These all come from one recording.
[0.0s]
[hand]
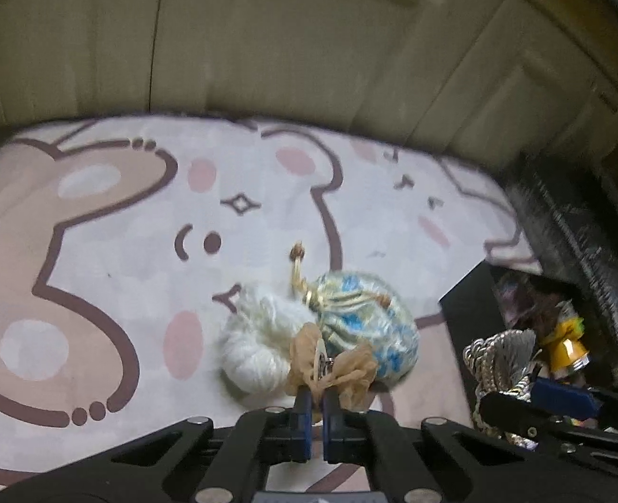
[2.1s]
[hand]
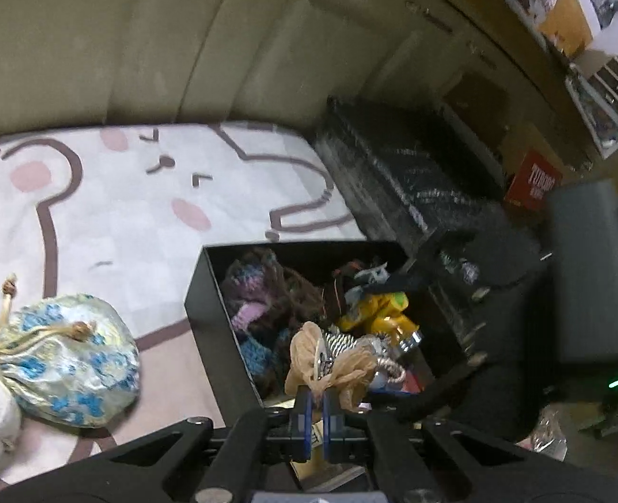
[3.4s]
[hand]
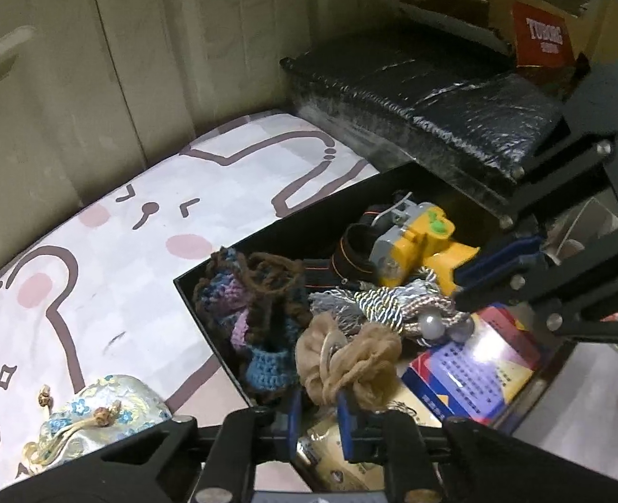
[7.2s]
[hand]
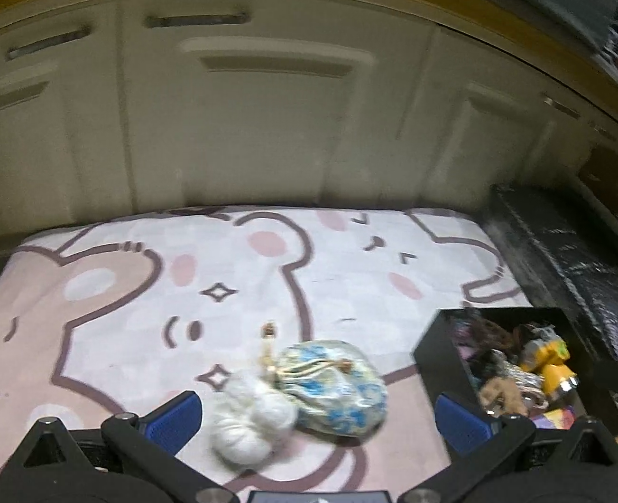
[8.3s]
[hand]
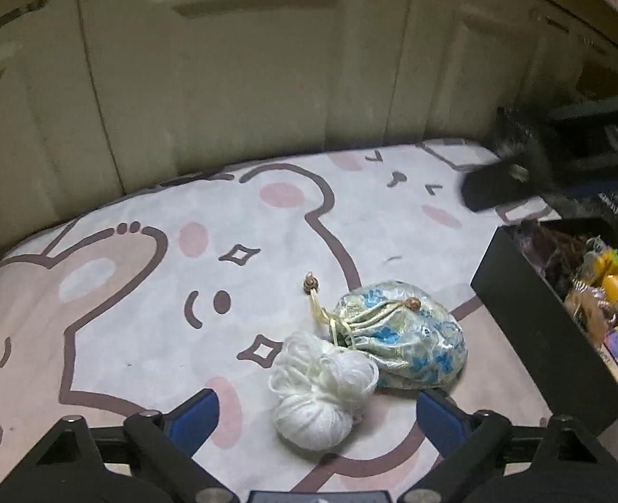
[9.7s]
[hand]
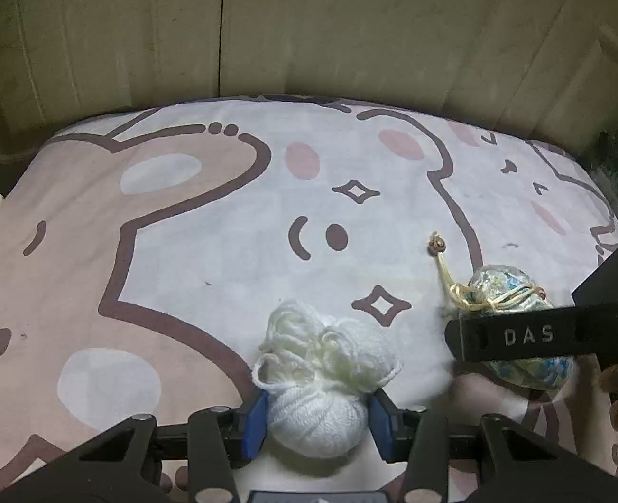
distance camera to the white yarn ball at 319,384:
130 mm
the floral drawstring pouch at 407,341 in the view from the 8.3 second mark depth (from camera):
211 mm
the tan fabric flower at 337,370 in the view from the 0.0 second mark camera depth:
144 mm
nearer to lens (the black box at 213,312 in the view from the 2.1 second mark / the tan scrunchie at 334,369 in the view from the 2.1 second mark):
The tan scrunchie
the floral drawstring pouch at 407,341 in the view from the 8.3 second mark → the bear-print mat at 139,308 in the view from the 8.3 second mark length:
211 mm
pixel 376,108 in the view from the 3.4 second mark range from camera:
329 mm
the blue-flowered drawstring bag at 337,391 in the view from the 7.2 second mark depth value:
257 mm
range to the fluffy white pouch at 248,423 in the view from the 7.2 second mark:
227 mm
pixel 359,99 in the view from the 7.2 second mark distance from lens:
409 mm
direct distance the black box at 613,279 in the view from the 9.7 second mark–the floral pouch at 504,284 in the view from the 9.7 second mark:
128 mm
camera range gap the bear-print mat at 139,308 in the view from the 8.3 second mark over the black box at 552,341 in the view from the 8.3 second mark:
59 mm
